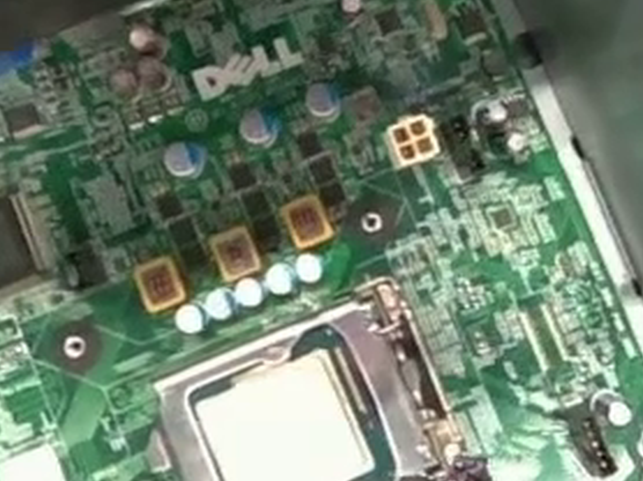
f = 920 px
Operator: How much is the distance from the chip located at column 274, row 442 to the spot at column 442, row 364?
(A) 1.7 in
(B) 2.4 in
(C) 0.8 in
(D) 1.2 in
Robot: (A)
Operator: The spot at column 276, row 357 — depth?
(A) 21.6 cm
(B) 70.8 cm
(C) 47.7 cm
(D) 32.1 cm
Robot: (A)
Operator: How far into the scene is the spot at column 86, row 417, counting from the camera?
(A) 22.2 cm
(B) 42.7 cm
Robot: (A)
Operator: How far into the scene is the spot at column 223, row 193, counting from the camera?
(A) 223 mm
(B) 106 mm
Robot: (A)
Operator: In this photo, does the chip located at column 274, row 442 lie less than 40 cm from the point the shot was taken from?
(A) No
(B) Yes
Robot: (B)
